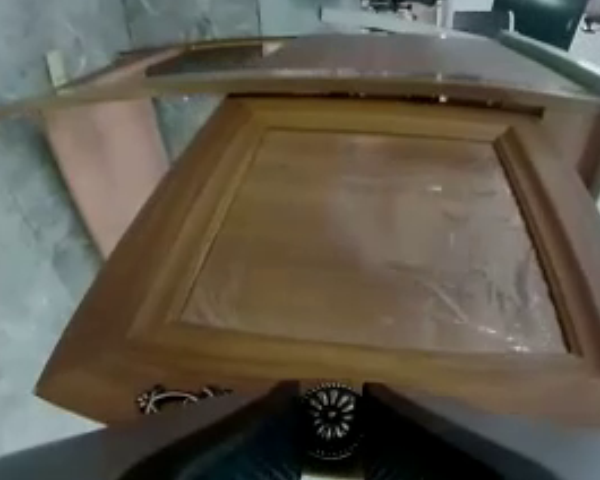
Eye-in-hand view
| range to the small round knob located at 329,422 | 9.8 cm |
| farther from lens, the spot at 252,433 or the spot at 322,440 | The spot at 322,440 |
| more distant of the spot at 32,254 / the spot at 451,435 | The spot at 32,254 |
